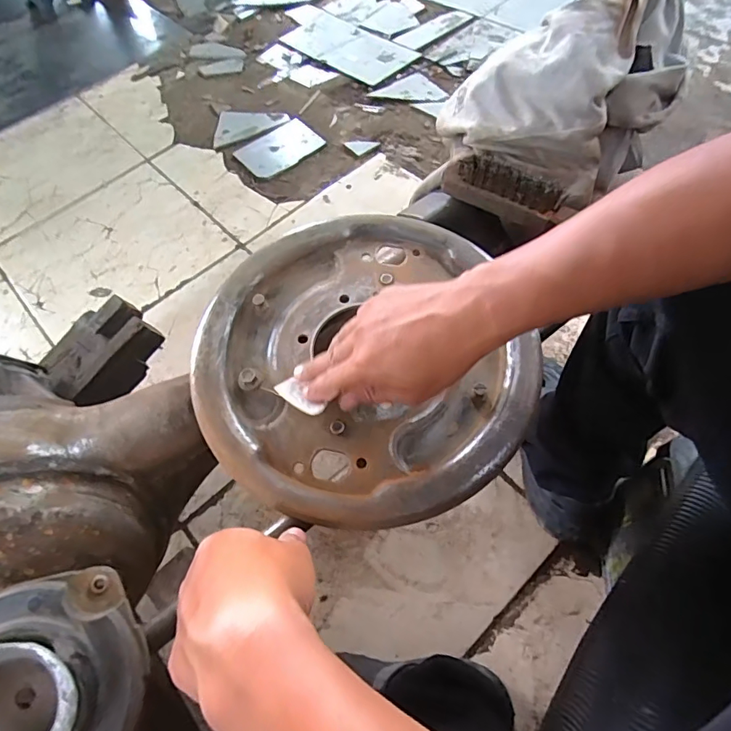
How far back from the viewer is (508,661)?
597 mm

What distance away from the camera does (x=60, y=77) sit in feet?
3.954

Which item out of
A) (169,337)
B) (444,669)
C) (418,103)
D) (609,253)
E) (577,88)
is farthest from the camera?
(418,103)

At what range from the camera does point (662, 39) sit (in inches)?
17.50

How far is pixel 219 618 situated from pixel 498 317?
0.728 feet

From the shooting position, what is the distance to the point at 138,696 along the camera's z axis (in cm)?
29.9

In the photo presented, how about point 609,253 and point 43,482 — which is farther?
point 43,482

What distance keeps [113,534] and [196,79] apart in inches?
47.42

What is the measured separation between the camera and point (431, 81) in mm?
1158

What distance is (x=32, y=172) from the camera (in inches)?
40.69

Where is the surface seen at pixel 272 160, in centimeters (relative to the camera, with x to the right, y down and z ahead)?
(-20.9, -46.3, 106.2)

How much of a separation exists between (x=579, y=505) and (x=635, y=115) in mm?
444

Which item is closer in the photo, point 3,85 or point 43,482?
point 43,482

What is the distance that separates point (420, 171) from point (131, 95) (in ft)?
2.513

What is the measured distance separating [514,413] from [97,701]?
339mm

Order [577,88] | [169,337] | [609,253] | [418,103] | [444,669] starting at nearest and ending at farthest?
[609,253]
[577,88]
[444,669]
[169,337]
[418,103]

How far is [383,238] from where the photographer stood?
0.473 m

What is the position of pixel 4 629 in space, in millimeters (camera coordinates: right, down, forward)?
(-218, 159, 284)

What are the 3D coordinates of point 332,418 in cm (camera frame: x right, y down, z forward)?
(-2.8, 4.5, 39.4)

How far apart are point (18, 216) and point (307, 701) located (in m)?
1.164

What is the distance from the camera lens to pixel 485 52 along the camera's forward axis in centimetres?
119.0

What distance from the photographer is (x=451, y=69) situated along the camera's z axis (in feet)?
3.856

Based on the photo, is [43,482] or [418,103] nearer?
[43,482]
